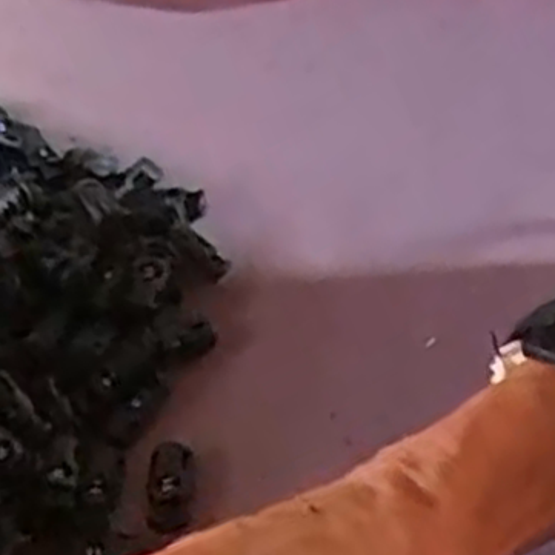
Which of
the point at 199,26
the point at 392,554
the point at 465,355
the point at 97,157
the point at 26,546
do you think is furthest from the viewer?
the point at 199,26

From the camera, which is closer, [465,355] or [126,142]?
[465,355]

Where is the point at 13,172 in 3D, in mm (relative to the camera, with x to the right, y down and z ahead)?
(-106, -43, 433)

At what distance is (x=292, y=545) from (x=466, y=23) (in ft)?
1.214

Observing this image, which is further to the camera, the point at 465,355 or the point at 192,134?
the point at 192,134

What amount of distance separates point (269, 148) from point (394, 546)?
0.891 ft

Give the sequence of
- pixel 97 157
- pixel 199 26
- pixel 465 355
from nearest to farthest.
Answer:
1. pixel 465 355
2. pixel 97 157
3. pixel 199 26

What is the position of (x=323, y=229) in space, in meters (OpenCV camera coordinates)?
(0.019, -0.020, 0.432)

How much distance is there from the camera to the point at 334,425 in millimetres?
375

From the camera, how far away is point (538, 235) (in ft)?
1.385

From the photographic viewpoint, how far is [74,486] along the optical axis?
0.343 m

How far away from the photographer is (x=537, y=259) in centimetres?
41.6

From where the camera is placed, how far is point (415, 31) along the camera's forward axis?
51.9 cm

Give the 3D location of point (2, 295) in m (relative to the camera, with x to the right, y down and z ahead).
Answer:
(-0.092, 0.006, 0.366)

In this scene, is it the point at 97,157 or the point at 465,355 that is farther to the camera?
the point at 97,157

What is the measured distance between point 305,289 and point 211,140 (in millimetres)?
90

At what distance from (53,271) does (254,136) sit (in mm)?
125

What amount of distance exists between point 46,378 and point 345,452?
10.4 cm

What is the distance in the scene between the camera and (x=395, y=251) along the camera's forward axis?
1.387 feet

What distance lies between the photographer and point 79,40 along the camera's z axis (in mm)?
496

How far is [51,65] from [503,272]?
0.758 ft

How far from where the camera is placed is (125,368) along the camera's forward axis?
1.218 feet

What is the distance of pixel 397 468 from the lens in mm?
242
